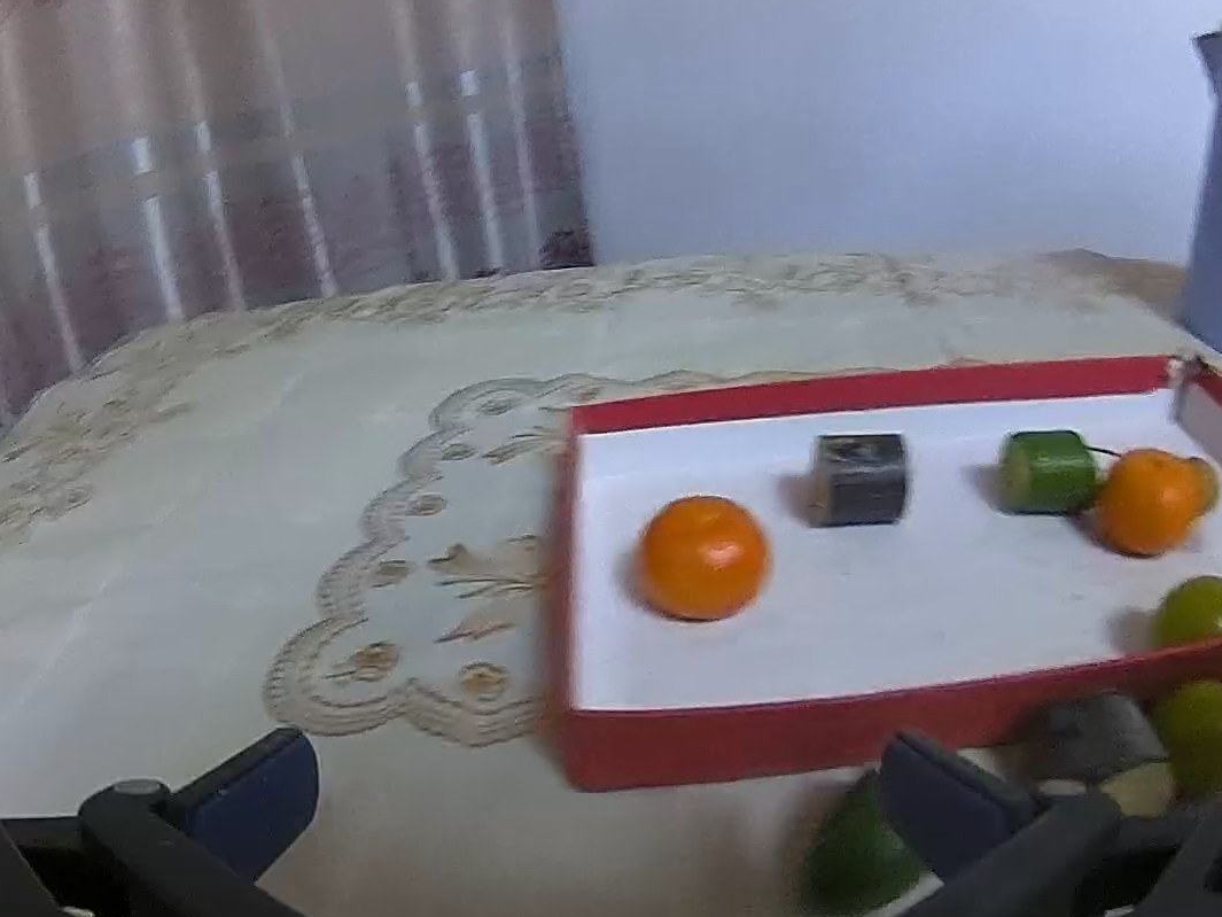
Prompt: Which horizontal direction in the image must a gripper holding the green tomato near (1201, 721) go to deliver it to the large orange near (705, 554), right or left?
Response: left

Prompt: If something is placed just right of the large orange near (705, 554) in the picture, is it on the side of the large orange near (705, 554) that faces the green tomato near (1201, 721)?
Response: yes

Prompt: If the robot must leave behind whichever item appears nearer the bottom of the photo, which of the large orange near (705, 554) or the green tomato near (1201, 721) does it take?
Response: the large orange

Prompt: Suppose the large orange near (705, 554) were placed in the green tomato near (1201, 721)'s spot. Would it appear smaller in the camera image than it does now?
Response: no

